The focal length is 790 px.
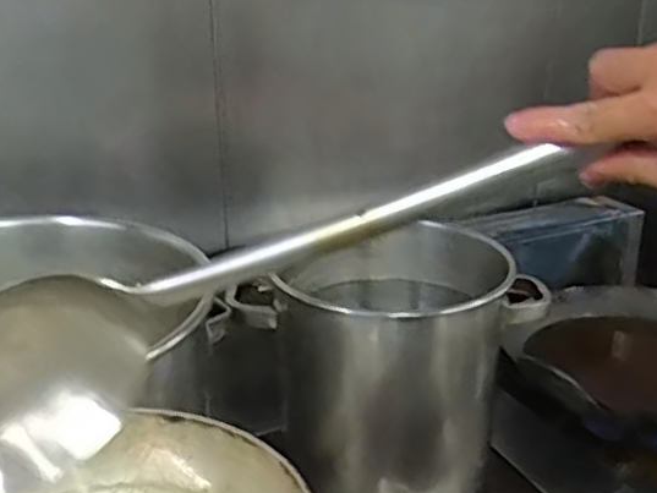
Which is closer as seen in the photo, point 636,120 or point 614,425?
point 636,120

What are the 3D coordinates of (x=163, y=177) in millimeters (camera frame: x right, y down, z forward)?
(-214, -90, 1066)

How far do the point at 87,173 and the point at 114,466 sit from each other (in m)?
0.560

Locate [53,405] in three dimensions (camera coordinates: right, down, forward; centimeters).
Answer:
(-14.8, 8.6, 44.1)

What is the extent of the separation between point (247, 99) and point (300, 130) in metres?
0.089

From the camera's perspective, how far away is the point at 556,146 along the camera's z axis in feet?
1.310

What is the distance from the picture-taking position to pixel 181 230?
3.567 ft

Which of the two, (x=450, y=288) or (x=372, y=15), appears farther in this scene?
(x=372, y=15)

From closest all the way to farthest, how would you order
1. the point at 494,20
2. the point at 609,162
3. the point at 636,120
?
the point at 636,120, the point at 609,162, the point at 494,20

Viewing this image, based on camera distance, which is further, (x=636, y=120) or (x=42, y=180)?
(x=42, y=180)

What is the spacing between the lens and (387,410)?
0.784 meters

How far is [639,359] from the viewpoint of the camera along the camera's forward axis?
1.314m

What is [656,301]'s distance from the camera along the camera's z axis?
3.844 ft

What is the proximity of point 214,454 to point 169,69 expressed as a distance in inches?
25.61

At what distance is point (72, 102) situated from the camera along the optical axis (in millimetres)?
1029

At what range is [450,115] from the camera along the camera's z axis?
3.894 feet

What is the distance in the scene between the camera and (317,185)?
115.2 centimetres

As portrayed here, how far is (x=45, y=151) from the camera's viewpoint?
998 millimetres

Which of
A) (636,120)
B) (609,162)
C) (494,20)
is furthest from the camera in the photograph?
(494,20)

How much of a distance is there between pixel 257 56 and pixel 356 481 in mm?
566

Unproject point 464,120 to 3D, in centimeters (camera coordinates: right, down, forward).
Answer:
(20.8, -19.1, 119.6)

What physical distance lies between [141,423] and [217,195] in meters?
0.613
